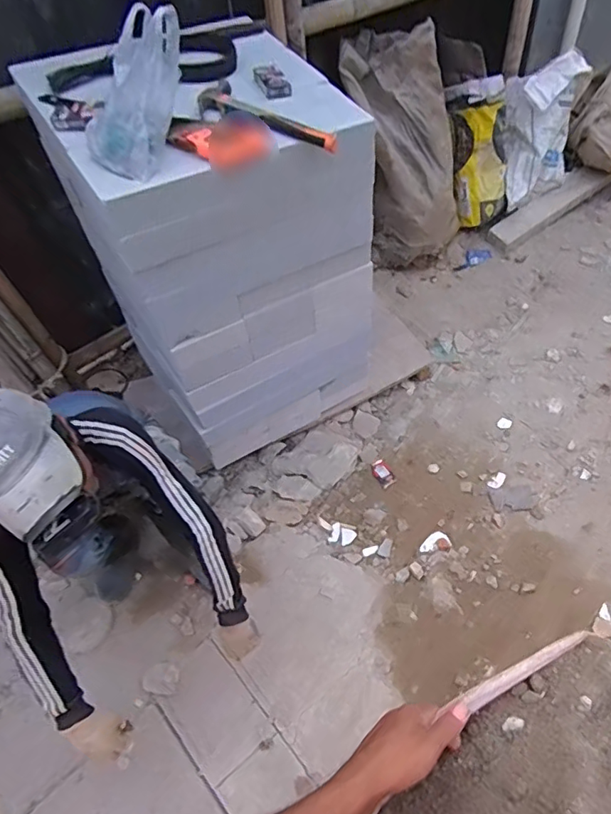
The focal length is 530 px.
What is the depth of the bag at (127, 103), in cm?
97.4
